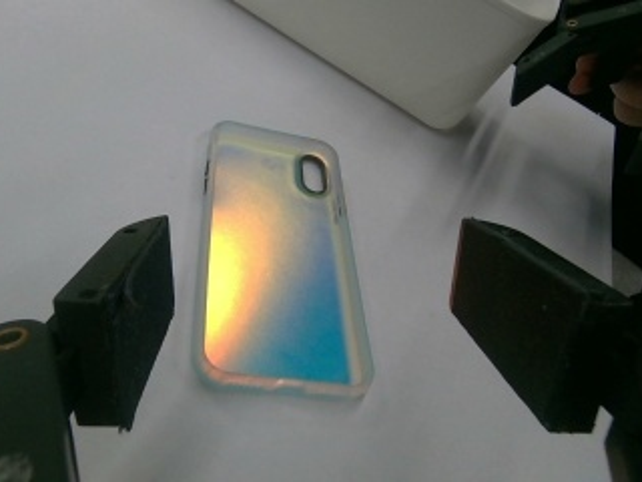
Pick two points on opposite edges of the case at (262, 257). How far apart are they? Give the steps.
True size ≈ 7.8 cm
Opposite edges: (199, 253), (353, 265)
Apparent size = sqrt((353 - 199)^2 + (265 - 253)^2) = 154 px
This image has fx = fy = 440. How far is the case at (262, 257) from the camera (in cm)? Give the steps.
Depth = focal length * true size / apparent size = 440 * 7.8 / 154 = 22.3 cm
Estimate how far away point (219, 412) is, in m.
0.16
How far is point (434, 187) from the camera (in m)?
0.28
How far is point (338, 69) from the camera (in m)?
0.34
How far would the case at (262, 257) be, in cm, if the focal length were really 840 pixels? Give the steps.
Depth = focal length * true size / apparent size = 840 * 7.8 / 154 = 42.5 cm
